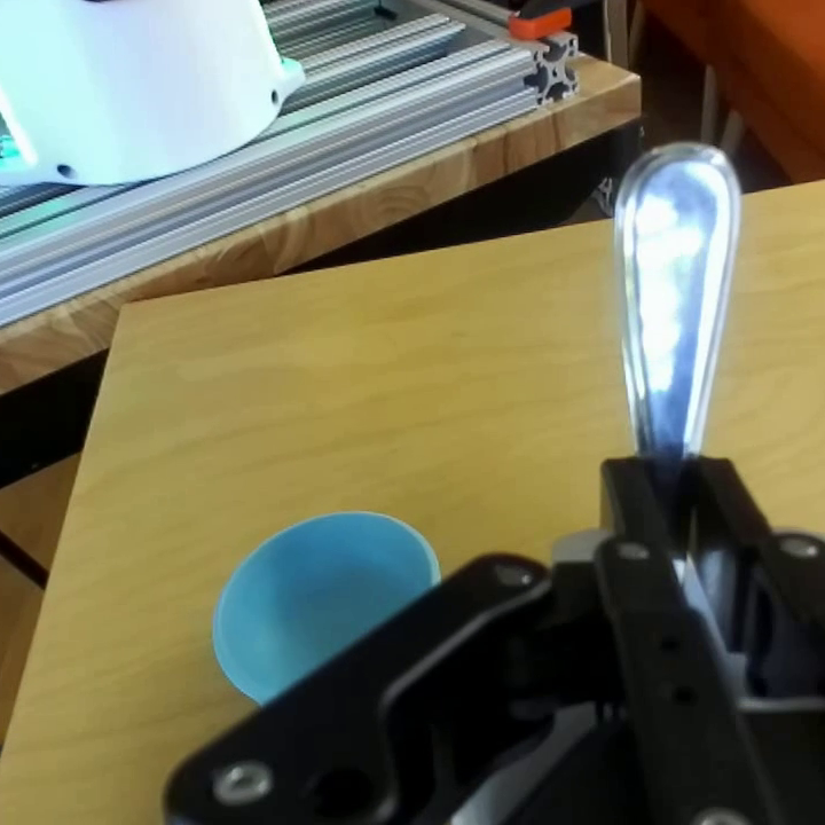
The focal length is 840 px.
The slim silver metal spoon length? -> The estimate for the length of the slim silver metal spoon is 6.0 cm.
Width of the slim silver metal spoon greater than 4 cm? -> no
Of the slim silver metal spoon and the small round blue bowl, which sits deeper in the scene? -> Between the slim silver metal spoon and the small round blue bowl, the more distant from the lens is the small round blue bowl.
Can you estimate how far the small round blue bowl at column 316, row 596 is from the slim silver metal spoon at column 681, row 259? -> Measured point to point, the slim silver metal spoon and the small round blue bowl are 18.2 cm apart.
